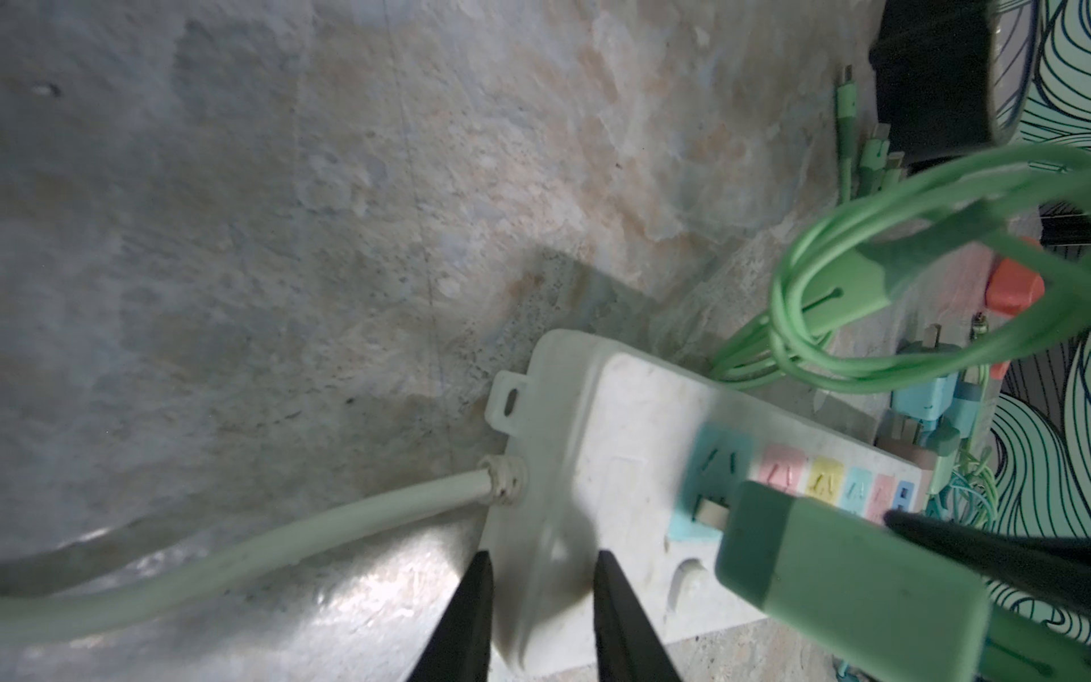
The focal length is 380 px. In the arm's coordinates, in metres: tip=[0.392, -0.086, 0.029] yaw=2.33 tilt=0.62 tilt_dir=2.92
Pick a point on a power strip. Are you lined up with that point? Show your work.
Power strip: at (634, 439)
Spot straight below the gripper: (533, 572)
Offset right in the picture ≈ 0.025 m
Offset up in the picture ≈ 0.030 m
Picture right, in the arm's axes = (cos(yaw), sin(yaw)) = (cos(2.33), sin(2.33)) = (-0.688, 0.725)
Picture up, in the arm's axes = (-sin(yaw), cos(yaw)) = (-0.725, -0.688)
Move = offset right · picture right + offset up · picture up = 0.025 · (-0.688, 0.725) + 0.030 · (-0.725, -0.688) = (-0.039, -0.003) m
Goal = tip + move = (0.392, -0.086) + (-0.039, -0.003) = (0.353, -0.089) m
Distance to move = √((-0.039)² + (-0.003)²) = 0.039 m
Lined up (within 0.02 m)? 0.039 ≥ 0.02, so no
